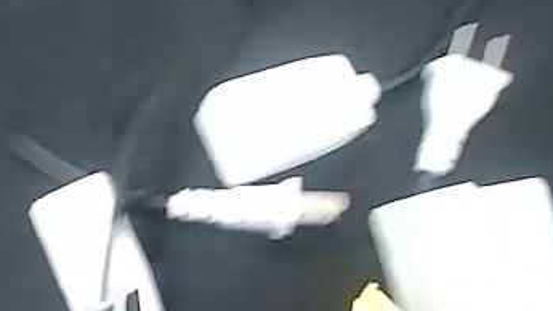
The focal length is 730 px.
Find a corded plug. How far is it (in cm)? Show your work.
Location: (465, 84)
Edges: (423, 77), (483, 117)
Apparent size = sqrt((483 - 423)^2 + (117 - 77)^2) = 72 px
Actual size: about 2.5 cm
Depth = focal length * actual size / apparent size = 730 * 2.5 / 72 = 25.3 cm
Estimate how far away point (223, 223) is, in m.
0.237
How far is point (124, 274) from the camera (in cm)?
21.1
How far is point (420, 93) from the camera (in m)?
0.262
